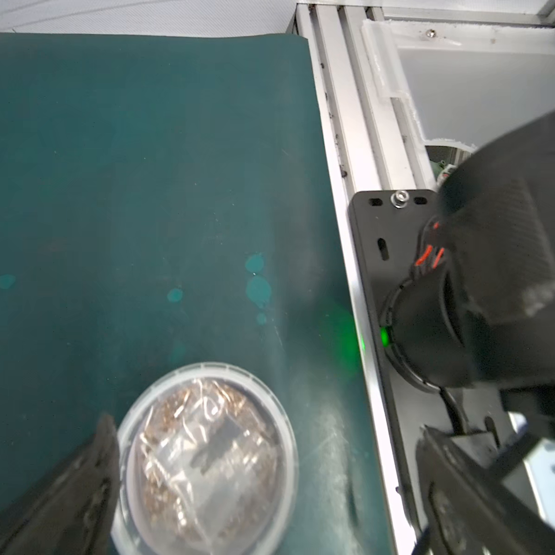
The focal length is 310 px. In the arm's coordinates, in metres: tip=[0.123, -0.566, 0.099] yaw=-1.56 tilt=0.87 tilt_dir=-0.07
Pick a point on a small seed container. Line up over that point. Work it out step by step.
Small seed container: pixel (209, 461)
Going straight down, the gripper lands at: (262, 437)
Gap right in the image ~ -0.019 m
Gap up in the image ~ -0.008 m
Image right, in the arm's axes = (cos(yaw), sin(yaw)) = (cos(-1.56), sin(-1.56)) = (0.011, -1.000)
Image up, in the arm's axes = (-sin(yaw), cos(yaw)) = (1.000, 0.011)
Move = gap right * image right + gap up * image up = -0.019 * (0.011, -1.000) + (-0.008) * (1.000, 0.011) = (-0.008, 0.019) m
New position = tip + move = (0.123, -0.566) + (-0.008, 0.019) = (0.115, -0.547) m
Distance to move = sqrt((-0.008)**2 + 0.019**2) = 0.021 m
Lined up to begin with (within 0.02 m)? 0.021 >= 0.02, so no
